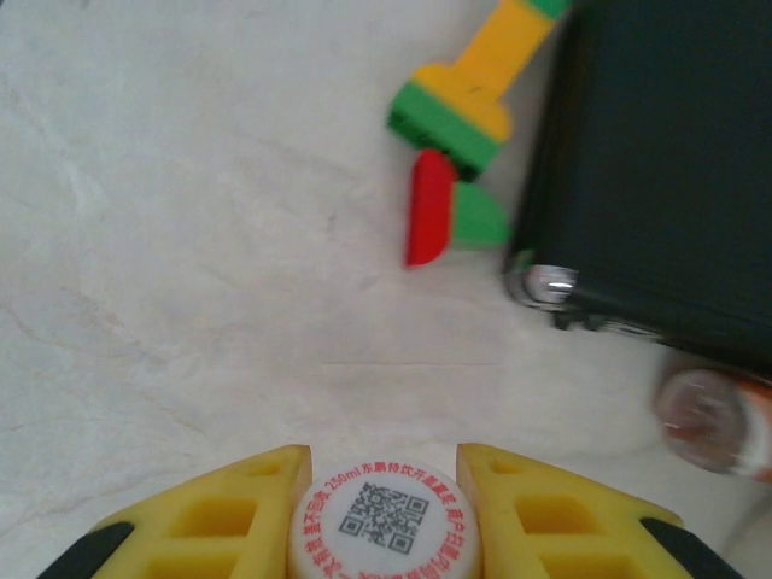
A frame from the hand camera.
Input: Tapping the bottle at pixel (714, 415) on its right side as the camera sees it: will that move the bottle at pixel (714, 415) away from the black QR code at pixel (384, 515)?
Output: no
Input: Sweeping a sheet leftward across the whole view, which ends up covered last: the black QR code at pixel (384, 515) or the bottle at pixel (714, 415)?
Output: the black QR code
